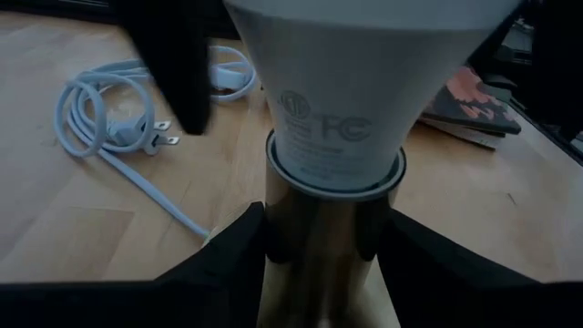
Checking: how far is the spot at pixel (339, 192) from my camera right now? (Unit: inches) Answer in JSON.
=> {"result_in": 2.7}
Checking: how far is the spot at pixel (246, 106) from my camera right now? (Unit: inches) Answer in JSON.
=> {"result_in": 9.9}
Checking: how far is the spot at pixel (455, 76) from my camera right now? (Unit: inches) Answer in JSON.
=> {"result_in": 12.0}
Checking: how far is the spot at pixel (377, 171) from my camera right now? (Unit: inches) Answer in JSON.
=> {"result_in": 2.7}
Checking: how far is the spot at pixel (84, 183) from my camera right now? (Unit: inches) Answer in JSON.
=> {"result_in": 6.4}
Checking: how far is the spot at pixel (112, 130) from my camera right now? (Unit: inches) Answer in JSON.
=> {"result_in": 7.5}
